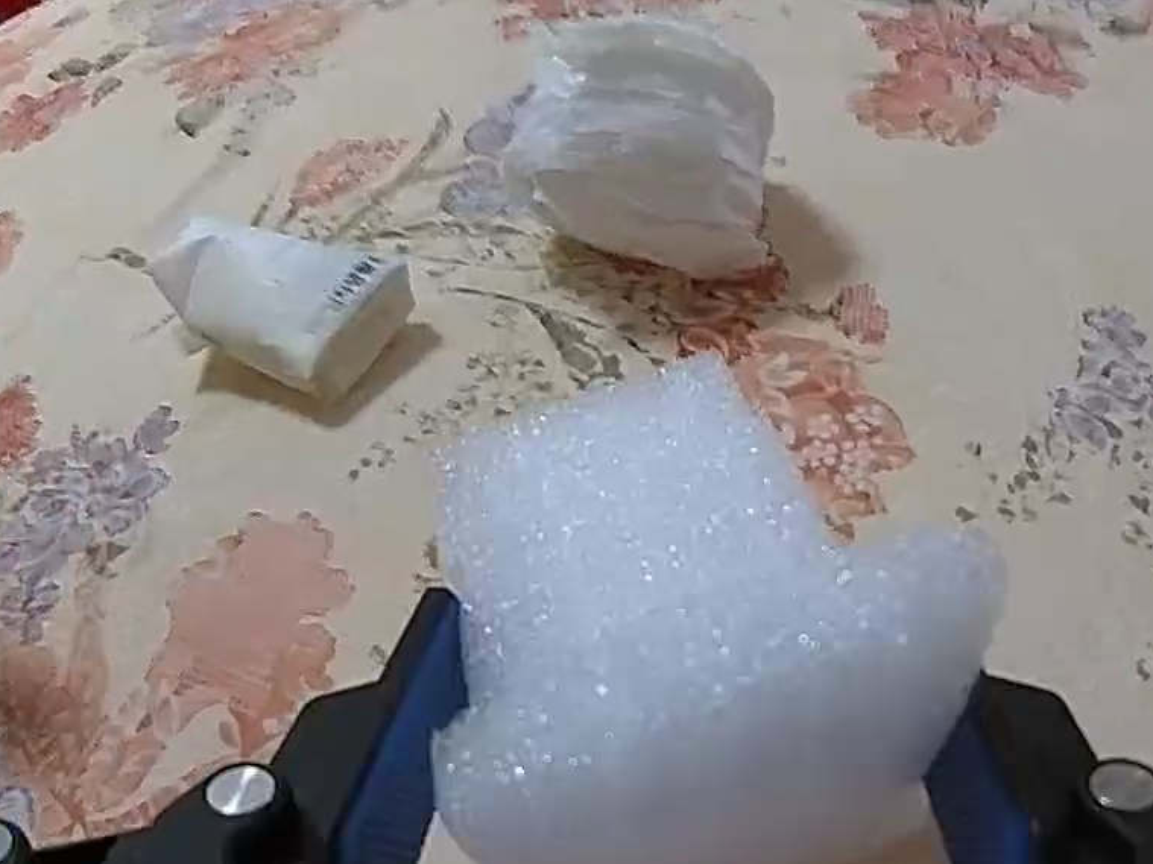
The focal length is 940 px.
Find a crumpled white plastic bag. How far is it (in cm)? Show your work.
Location: (650, 146)
Edges: (507, 136), (770, 153)
Apparent size = sqrt((770 - 507)**2 + (153 - 136)**2) = 264 px
Physical size ~ 7.1 cm
Distance from the camera = focal length * physical size / apparent size = 940 * 7.1 / 264 = 25.3 cm
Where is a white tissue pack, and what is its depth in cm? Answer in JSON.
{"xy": [284, 298], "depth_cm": 23.4}
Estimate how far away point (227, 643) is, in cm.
17.7
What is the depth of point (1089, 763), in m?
0.081
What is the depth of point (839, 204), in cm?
28.8
